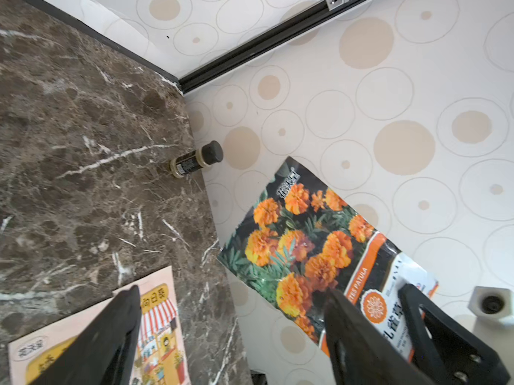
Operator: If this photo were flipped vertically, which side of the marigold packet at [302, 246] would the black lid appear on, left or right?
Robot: left
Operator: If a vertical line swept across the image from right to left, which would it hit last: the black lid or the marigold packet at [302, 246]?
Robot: the black lid
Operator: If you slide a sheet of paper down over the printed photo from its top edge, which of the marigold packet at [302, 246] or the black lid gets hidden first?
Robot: the black lid
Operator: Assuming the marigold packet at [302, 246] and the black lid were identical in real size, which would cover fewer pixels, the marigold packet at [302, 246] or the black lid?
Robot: the black lid
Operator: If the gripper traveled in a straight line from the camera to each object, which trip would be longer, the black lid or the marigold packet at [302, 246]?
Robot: the black lid
